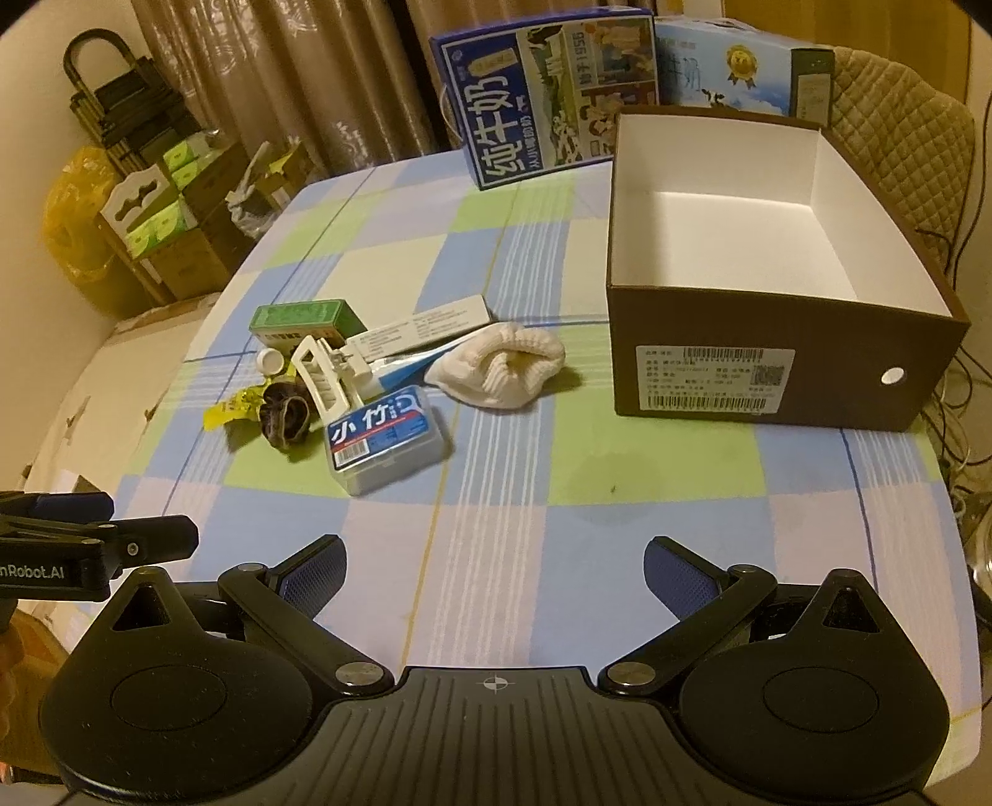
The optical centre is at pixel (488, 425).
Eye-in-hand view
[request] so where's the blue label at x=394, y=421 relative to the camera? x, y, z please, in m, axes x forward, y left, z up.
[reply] (0.333, 0.073, 0.006)
